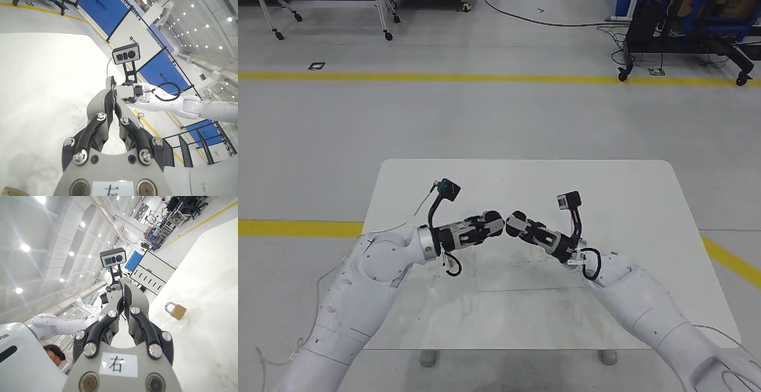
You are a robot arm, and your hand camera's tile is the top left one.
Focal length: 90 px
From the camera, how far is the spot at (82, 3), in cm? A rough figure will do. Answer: 243 cm
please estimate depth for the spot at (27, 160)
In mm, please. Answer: 164 mm
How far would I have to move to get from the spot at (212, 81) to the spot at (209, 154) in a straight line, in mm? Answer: 3278 mm
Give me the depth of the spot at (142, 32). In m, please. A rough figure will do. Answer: 2.38 m
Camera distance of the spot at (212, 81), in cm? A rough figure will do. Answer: 317 cm
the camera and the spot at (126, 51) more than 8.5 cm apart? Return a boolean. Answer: true
